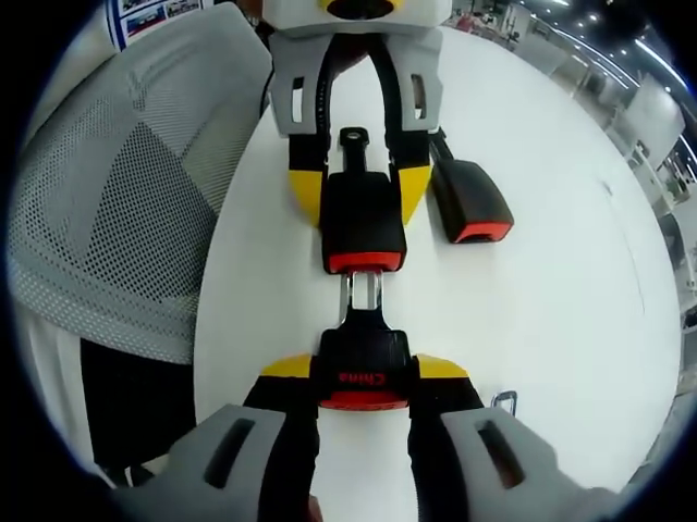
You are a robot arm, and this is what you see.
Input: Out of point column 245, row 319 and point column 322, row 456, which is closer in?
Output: point column 322, row 456
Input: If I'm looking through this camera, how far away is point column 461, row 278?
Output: approximately 16.4 cm
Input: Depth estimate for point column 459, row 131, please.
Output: approximately 22.7 cm
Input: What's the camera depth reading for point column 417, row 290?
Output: approximately 15.8 cm
